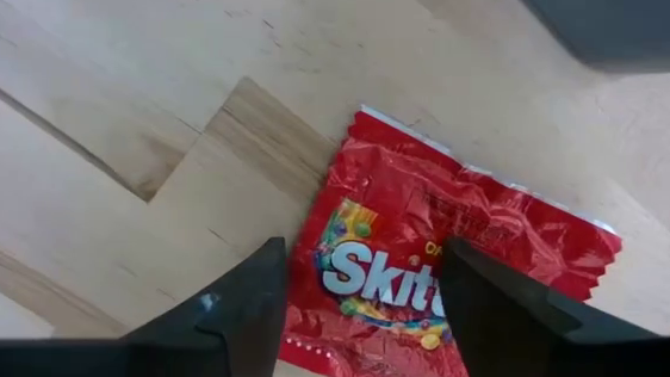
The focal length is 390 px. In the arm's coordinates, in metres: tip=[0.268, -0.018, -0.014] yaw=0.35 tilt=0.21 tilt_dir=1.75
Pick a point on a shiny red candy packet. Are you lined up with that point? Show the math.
Shiny red candy packet: at (402, 197)
Spot straight below the gripper: (372, 259)
Offset right in the picture ~ 0.007 m
Offset up in the picture ~ 0.018 m
Picture right, in the arm's axes = (cos(yaw), sin(yaw)) = (cos(0.35), sin(0.35)) = (0.939, 0.343)
Picture up, in the arm's axes = (-sin(yaw), cos(yaw)) = (-0.343, 0.939)
Move = offset right * picture right + offset up * picture up = 0.007 * (0.939, 0.343) + 0.018 * (-0.343, 0.939) = (0.000, 0.019) m
Target = tip + move = (0.268, -0.018) + (0.000, 0.019) = (0.268, 0.001) m
Length of the move = sqrt(0.000**2 + 0.019**2) = 0.019 m
Lined up (within 0.02 m)? 0.019 < 0.02, so yes
